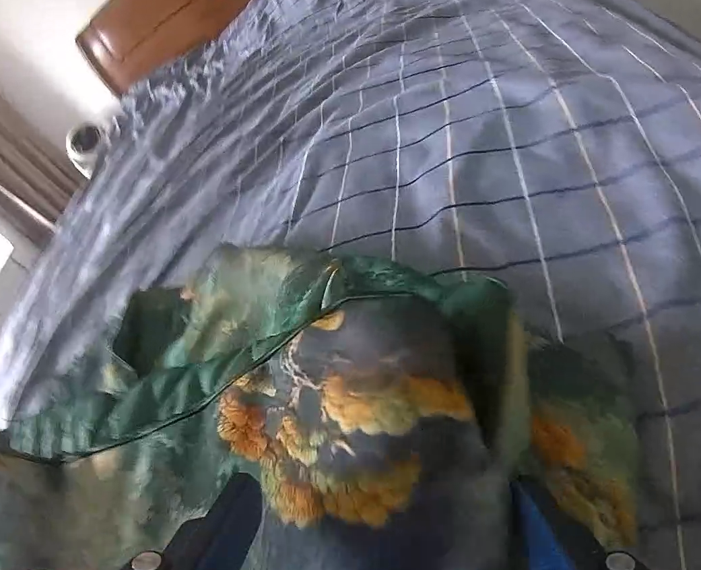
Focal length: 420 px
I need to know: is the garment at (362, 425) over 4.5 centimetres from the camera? yes
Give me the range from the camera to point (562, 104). That's 28 centimetres.
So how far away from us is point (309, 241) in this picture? Somewhere near 34 centimetres.
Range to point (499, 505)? About 9 centimetres from the camera.
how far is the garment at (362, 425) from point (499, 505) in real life Close to 4 centimetres.
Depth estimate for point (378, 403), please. Maybe 11 centimetres.
